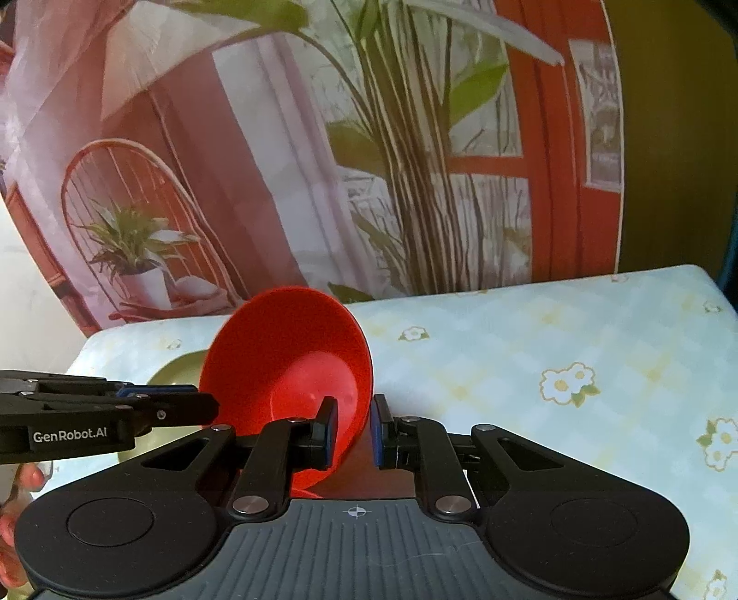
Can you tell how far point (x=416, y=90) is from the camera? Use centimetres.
25.7cm.

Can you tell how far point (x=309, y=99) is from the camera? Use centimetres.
29.1cm.

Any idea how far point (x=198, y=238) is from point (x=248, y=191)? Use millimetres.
127mm.

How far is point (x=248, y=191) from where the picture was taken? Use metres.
0.386m.

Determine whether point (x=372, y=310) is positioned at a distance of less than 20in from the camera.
Yes.

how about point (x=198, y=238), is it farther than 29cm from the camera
Yes.

